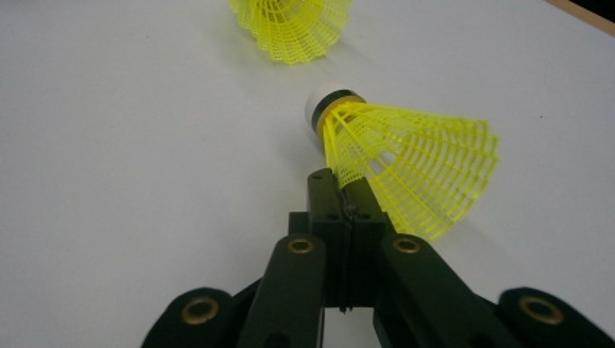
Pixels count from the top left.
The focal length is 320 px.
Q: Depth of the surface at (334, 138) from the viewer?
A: 4.9 in
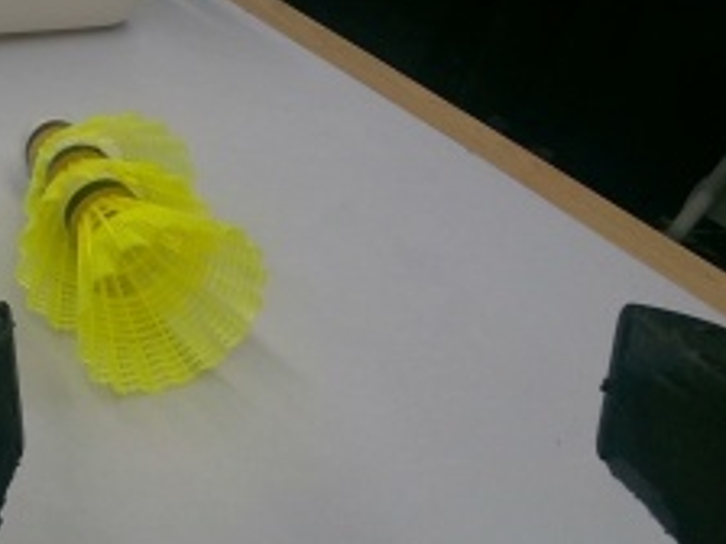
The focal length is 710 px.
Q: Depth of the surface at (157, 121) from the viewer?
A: 13.8 in
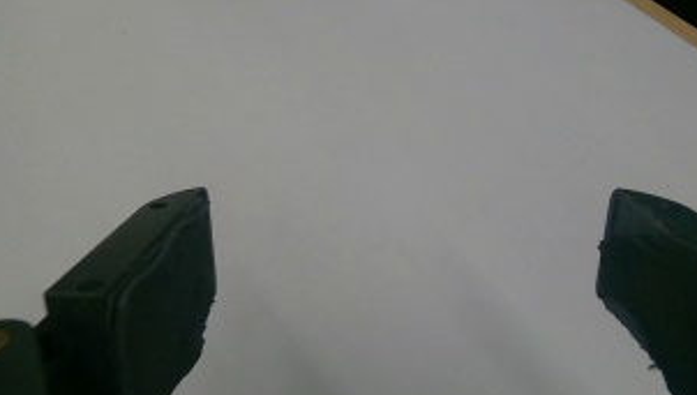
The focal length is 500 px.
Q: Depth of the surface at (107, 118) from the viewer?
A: 7.4 in
